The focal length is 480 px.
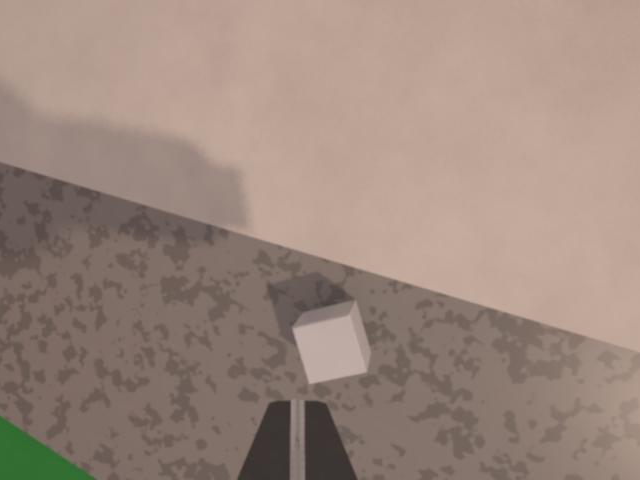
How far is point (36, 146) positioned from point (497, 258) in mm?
198

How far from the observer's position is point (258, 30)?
0.606ft

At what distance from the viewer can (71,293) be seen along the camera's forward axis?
8.39 inches

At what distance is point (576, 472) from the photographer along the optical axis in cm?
18.4

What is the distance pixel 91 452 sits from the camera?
0.726 feet

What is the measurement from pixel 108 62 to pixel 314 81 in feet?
0.290

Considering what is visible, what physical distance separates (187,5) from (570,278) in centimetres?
17.7

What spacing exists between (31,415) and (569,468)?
235 mm

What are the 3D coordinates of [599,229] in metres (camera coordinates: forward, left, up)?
(0.172, -0.096, 0.004)

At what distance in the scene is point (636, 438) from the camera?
179 millimetres

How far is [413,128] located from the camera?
0.587 feet

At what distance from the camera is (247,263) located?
0.197 m

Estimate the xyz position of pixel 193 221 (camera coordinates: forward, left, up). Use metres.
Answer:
(0.199, 0.053, 0.008)

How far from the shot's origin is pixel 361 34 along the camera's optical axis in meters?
0.178
